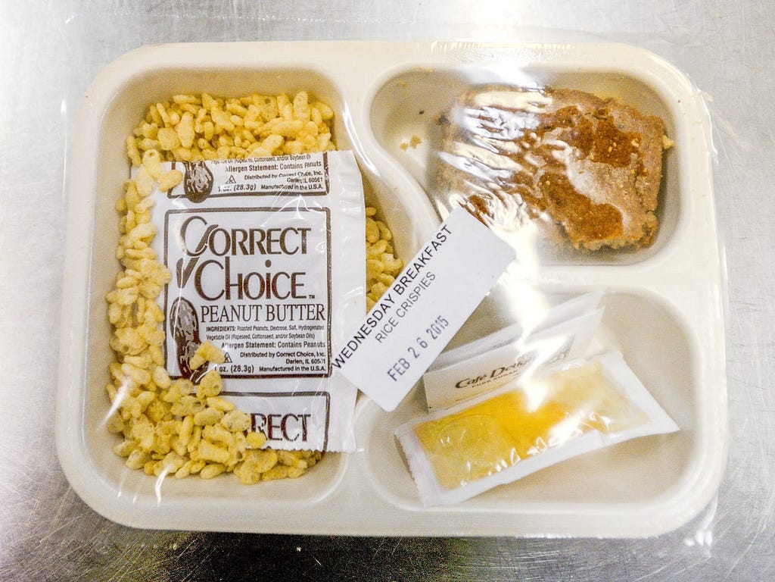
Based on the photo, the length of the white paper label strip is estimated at 2.6 inches.
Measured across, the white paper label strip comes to 1.0 inches.
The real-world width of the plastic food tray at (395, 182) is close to 8.6 inches.
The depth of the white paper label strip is 9.5 inches.
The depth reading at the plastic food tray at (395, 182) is 10.0 inches.
